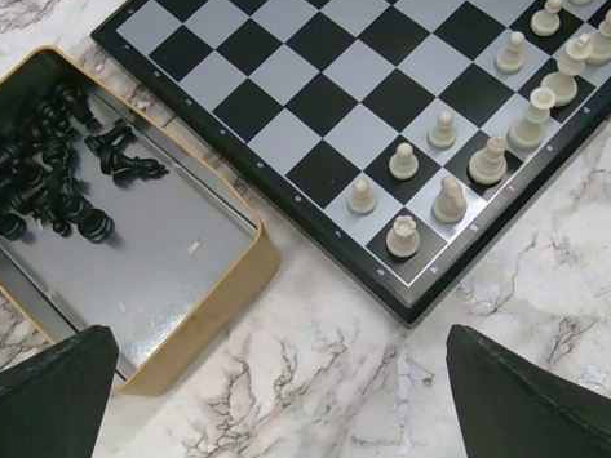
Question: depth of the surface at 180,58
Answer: It's roughly 14.3 inches from the lens.

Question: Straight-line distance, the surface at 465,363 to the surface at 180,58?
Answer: Around 11.6 inches, point to point.

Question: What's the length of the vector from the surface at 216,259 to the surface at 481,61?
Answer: Just about 7.7 inches.

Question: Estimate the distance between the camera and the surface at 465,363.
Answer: Depth: 5.2 inches.

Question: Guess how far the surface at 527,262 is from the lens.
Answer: 12.1 inches.

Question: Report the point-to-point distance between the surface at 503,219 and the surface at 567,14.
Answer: Best guess: 5.4 inches.

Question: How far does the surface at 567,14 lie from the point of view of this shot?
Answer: 13.3 inches from the camera.

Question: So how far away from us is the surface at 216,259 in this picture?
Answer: Close to 12.9 inches.

